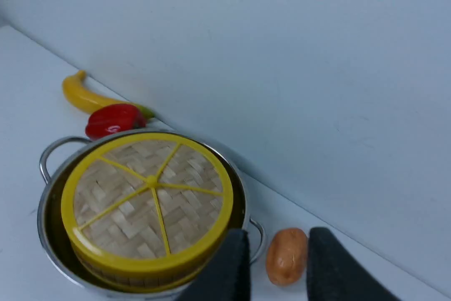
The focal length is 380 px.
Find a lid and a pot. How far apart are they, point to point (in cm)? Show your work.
Lid: pixel (148, 193), depth ≈ 50.3 cm
Pot: pixel (51, 232), depth ≈ 47.3 cm
Offset across the image ≈ 11.9 cm
Depth offset = 50.3 - 47.3 = 3.0 cm
Straight-line distance = sqrt(offset across the image^2 + depth offset^2) = sqrt(11.9^2 + 3.0^2) = 12.3 cm
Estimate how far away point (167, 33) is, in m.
0.571
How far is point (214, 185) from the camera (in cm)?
53.6
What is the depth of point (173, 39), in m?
0.571
